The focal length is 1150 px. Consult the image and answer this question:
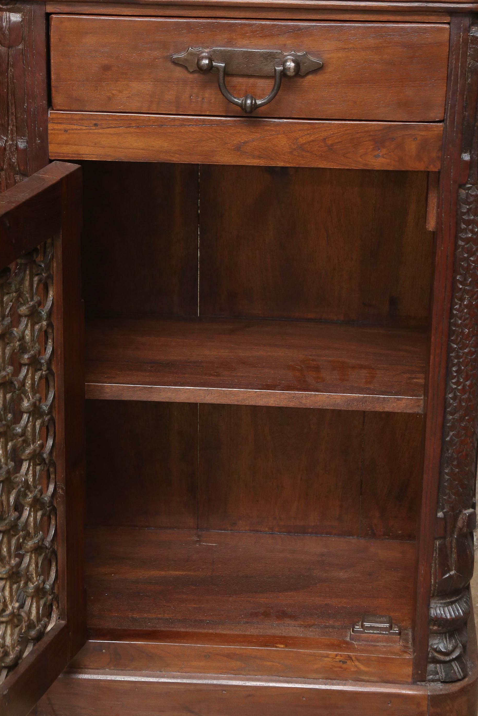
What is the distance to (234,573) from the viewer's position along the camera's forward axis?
1.83 metres

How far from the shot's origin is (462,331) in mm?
1473

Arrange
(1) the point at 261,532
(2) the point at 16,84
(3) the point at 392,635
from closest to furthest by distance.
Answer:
(2) the point at 16,84
(3) the point at 392,635
(1) the point at 261,532

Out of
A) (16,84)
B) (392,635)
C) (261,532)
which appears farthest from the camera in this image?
(261,532)

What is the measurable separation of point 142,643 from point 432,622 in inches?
16.0

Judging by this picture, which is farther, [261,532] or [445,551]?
[261,532]

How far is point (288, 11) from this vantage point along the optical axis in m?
1.35

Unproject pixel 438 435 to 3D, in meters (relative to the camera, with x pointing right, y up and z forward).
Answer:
(0.26, -0.10, 1.52)

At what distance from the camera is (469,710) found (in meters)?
1.65

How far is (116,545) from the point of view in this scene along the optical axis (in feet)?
6.21

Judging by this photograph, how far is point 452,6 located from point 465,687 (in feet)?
3.03

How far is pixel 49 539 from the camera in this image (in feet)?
4.91

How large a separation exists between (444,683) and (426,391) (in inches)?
17.0

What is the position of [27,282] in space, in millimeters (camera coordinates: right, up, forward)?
(-250, 89, 1360)

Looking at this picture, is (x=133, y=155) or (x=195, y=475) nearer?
(x=133, y=155)

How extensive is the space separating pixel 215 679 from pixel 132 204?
0.73 m

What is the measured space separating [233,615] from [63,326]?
1.81 feet

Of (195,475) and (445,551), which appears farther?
(195,475)

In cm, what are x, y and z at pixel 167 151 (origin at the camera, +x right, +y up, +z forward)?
(-9, 26, 142)

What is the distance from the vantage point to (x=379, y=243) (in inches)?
70.7

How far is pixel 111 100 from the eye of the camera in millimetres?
1404

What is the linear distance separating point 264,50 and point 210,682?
86cm

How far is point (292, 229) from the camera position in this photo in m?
1.80
